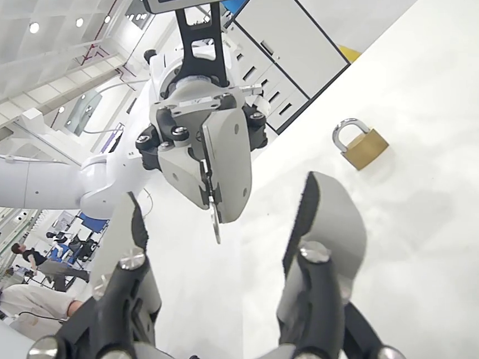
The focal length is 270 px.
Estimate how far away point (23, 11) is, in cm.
361.5
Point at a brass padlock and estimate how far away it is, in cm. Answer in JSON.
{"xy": [365, 148], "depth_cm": 30.1}
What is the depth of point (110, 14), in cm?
525.5
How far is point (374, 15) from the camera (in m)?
2.04
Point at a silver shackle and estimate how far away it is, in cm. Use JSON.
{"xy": [347, 121], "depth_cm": 29.2}
